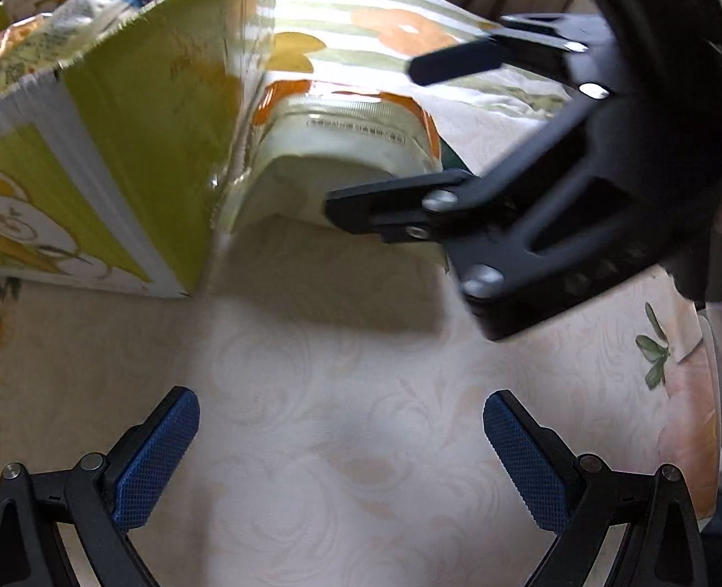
less depth (pixel <199, 356> vs pixel <487, 313>) ... pixel <487, 313>
3D distance between pixel <523, 338> and pixel <64, 395> (mm) ... 265
distance from camera to pixel <77, 295> (mm) ... 139
est. distance pixel <318, 66> to pixel <77, 295> (mm) ... 659
pixel <563, 364> depth (mm) ... 189
